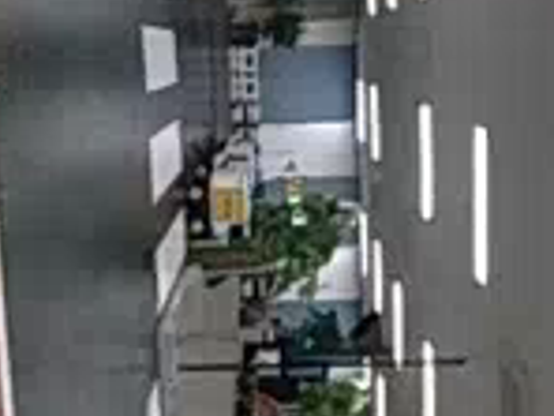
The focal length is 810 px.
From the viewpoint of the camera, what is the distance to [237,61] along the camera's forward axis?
37.480 feet

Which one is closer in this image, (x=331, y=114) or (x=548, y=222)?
(x=548, y=222)

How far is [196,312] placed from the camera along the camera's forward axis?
836.0cm

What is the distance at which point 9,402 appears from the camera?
324.7 cm

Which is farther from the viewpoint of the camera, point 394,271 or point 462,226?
point 394,271

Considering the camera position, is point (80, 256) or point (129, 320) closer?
point (80, 256)

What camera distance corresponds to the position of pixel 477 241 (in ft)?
21.615

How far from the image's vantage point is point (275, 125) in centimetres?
1157.8

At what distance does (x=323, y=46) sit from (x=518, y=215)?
20.564 ft

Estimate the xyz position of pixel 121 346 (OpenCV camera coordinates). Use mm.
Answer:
(-1010, 892, 5320)

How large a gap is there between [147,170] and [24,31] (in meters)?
2.992

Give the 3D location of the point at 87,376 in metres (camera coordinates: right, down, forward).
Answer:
(-1.025, 0.907, 4.442)

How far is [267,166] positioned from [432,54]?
390.8 centimetres

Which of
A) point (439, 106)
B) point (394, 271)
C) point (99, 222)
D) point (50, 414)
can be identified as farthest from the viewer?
point (394, 271)

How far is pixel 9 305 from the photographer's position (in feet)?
10.731

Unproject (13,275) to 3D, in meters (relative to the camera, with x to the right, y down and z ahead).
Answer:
(-1.076, 0.272, 3.309)

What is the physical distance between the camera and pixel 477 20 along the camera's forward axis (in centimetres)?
637.1

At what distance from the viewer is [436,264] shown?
8.604 m

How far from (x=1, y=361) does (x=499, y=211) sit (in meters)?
3.957

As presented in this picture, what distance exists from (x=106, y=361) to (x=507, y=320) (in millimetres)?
2906

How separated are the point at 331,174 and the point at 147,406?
19.911ft

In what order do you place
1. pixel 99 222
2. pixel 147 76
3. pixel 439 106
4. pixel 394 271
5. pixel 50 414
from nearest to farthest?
pixel 50 414 → pixel 99 222 → pixel 147 76 → pixel 439 106 → pixel 394 271

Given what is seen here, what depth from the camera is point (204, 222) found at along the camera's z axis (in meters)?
9.086
